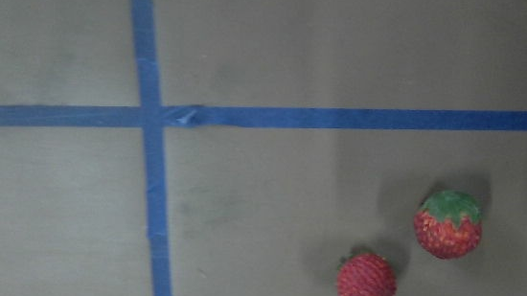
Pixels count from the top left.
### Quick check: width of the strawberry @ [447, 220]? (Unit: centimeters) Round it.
Just about 3 centimetres.

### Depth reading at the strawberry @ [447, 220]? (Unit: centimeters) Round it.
Somewhere near 21 centimetres.

